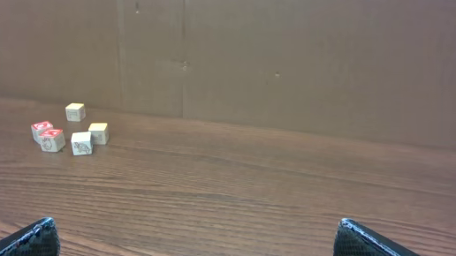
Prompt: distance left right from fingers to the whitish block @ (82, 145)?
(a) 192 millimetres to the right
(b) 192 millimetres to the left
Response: (b) 192 millimetres to the left

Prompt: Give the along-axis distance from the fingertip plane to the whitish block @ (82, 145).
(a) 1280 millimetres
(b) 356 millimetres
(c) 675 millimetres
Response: (b) 356 millimetres

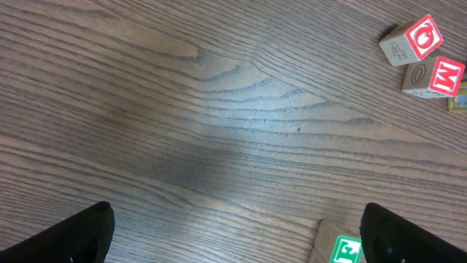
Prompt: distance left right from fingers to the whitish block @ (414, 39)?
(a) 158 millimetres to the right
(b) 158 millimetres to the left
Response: (a) 158 millimetres to the right

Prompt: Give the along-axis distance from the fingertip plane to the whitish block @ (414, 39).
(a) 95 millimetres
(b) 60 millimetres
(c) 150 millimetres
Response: (c) 150 millimetres

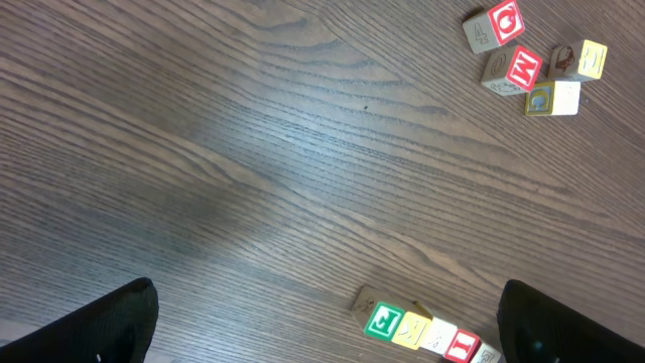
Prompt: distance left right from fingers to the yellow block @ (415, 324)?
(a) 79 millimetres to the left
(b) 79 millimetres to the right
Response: (b) 79 millimetres to the right

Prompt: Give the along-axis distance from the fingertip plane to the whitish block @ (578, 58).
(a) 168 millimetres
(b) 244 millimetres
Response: (b) 244 millimetres

